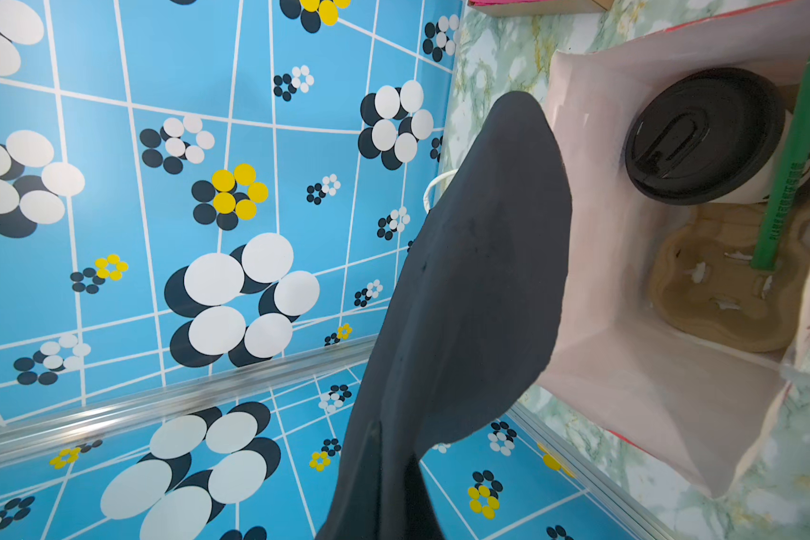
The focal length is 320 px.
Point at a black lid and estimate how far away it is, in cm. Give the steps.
Position in the image: (703, 134)
Endpoints: (671, 85), (739, 186)
Apparent size = sqrt((739 - 671)^2 + (186 - 85)^2) = 122 px
Real size ≈ 8.0 cm
Distance from the camera = focal length * real size / apparent size = 320 * 8.0 / 122 = 21.0 cm
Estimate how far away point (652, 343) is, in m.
0.296
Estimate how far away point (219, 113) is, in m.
0.467
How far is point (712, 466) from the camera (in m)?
0.164
